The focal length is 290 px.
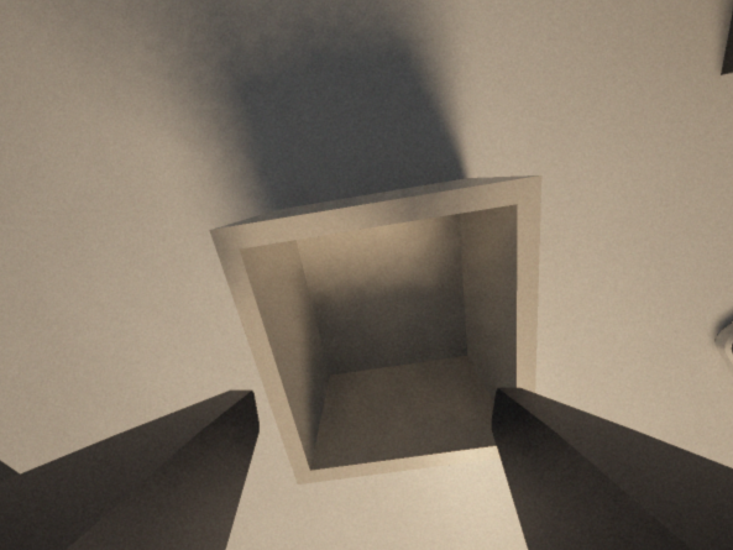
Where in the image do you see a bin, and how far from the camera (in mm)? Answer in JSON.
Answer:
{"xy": [389, 320], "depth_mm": 164}

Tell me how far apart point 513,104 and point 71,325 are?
0.861ft

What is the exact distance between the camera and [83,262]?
0.16m

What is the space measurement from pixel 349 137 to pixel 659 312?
200 millimetres

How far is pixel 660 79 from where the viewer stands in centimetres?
12.9

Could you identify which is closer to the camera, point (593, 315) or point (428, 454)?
point (428, 454)

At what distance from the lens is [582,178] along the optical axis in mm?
142

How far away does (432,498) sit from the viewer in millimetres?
212

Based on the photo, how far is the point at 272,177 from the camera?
0.14m

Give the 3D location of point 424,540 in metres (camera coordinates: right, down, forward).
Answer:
(0.048, 0.214, 0.226)

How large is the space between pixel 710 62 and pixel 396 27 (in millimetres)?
141

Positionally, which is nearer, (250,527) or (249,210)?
(249,210)

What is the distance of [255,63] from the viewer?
0.13 m

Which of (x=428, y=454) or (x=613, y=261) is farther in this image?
(x=613, y=261)

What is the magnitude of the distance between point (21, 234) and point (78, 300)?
0.133ft

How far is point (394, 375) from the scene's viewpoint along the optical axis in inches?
6.50

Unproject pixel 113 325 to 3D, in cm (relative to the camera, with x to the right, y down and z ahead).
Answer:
(-14.4, 2.9, 17.1)

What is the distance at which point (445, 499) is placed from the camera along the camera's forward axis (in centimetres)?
21.2
